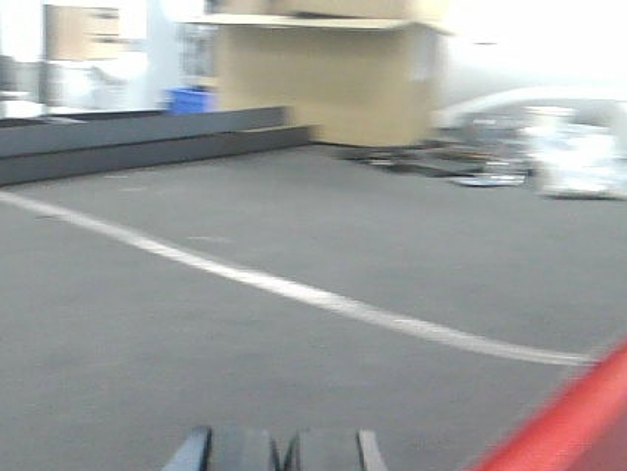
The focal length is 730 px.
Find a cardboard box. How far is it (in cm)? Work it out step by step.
Pixel: (354, 80)
Opposite edges: (217, 78), (435, 85)
Size in pixels = sqrt((435 - 217)^2 + (85 - 78)^2) = 218 px
True size ≈ 44.8 cm
Depth = focal length * true size / size in pixels = 730 * 44.8 / 218 = 150.0 cm
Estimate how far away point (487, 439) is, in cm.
41.1
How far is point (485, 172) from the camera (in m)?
1.153
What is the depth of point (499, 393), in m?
0.462
